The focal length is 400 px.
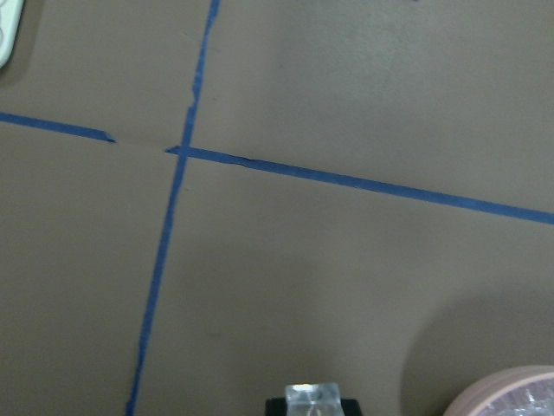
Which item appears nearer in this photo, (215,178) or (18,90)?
(215,178)

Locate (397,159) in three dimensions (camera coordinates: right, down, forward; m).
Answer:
(0.115, -0.045, 0.385)

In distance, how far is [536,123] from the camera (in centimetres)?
37.5

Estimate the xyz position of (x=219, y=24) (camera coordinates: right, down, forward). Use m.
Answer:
(-0.060, -0.186, 0.410)

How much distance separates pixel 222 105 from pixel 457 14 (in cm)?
24.6

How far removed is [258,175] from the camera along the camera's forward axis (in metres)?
0.397

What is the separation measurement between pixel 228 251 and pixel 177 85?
17.8cm

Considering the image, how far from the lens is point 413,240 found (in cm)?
37.9

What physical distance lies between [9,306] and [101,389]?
5.11 inches

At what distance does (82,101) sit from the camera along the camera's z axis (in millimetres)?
419

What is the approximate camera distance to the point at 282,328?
38.5cm

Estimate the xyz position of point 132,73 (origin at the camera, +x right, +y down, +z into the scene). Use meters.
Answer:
(-0.152, -0.139, 0.416)

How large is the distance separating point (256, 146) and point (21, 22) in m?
0.295

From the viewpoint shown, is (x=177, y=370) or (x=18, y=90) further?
(x=18, y=90)

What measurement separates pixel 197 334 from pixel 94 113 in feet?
0.821

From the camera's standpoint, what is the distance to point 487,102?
38.0 cm

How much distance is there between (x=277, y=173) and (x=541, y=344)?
289 millimetres

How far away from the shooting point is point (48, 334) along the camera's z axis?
407mm

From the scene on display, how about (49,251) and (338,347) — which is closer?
(338,347)

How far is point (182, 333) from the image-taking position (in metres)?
0.394

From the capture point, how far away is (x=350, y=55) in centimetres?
39.6
